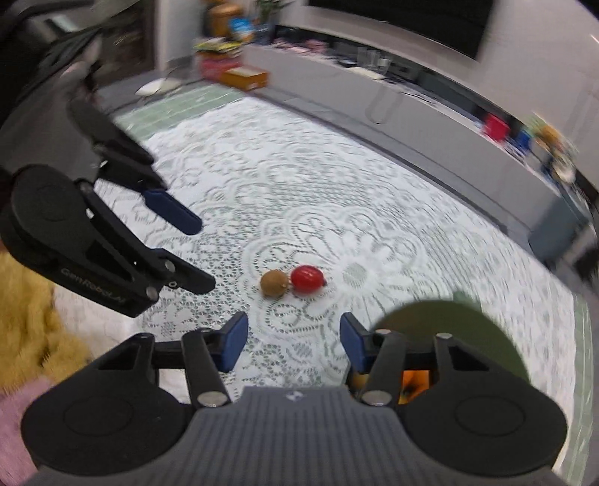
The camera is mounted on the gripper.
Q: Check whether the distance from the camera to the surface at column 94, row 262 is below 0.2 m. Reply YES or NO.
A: YES.
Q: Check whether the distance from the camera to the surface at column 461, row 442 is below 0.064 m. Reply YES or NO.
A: YES.
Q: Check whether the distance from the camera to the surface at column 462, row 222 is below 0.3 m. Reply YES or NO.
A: NO.
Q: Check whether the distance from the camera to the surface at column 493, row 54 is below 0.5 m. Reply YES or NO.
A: NO.
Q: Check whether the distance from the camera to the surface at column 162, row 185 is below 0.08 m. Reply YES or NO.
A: NO.
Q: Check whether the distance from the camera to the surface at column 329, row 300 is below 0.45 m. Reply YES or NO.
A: YES.
